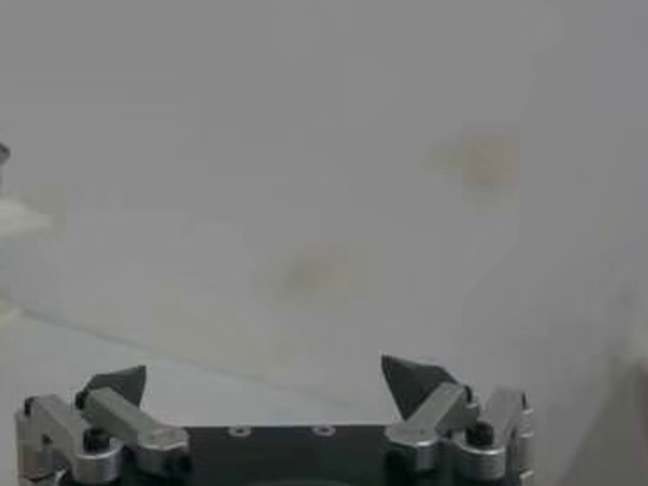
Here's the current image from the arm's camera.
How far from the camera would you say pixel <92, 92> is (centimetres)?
Looks like 65 centimetres.

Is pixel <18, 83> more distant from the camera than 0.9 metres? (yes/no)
no

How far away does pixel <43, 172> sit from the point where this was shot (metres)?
Its depth is about 0.66 metres.

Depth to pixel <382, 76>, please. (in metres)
It's roughly 0.68 metres from the lens.

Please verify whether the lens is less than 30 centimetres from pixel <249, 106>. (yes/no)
no

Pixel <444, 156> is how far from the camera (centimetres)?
The depth is 69 centimetres.

